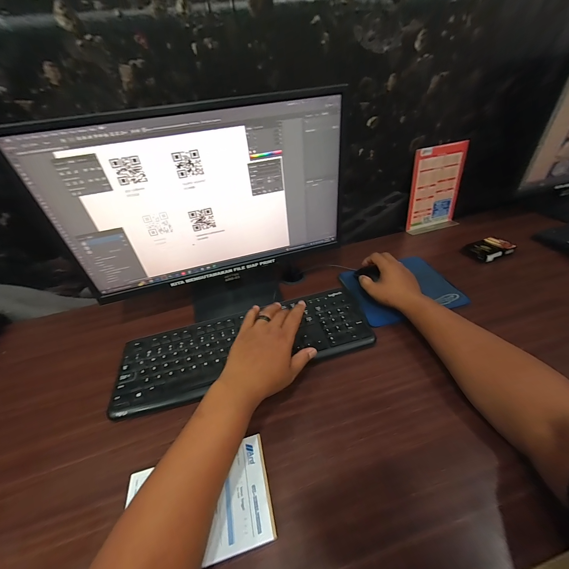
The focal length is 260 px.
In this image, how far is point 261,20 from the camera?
1.373 ft

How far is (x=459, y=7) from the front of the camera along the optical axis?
18.91 inches

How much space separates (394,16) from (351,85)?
0.12 m

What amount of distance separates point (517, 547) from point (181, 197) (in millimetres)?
596

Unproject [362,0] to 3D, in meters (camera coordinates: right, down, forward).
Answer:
(0.134, -0.486, 0.437)

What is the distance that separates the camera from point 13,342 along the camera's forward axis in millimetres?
538

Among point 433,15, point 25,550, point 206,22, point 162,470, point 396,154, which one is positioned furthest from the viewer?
point 396,154

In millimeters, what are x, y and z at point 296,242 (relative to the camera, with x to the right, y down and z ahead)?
(26, -88, 534)

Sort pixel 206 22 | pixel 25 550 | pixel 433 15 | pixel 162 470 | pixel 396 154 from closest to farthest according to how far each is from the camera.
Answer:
pixel 162 470, pixel 25 550, pixel 206 22, pixel 433 15, pixel 396 154

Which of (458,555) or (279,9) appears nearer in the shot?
(458,555)

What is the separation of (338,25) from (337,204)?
11.79 inches

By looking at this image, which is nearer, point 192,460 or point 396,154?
point 192,460

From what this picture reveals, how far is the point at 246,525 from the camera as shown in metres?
0.28

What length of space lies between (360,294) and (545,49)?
693 millimetres

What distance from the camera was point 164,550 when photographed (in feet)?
0.67

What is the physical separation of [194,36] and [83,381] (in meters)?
0.61

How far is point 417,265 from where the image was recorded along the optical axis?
1.978 feet

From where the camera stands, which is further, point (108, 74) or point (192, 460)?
point (108, 74)

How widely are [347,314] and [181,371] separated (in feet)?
1.01

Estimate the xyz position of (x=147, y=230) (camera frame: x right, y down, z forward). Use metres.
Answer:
(-0.235, -0.092, 0.436)

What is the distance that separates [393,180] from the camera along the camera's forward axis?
26.18 inches

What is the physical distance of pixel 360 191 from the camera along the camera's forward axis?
2.159 feet

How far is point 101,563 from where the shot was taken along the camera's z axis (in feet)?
0.65
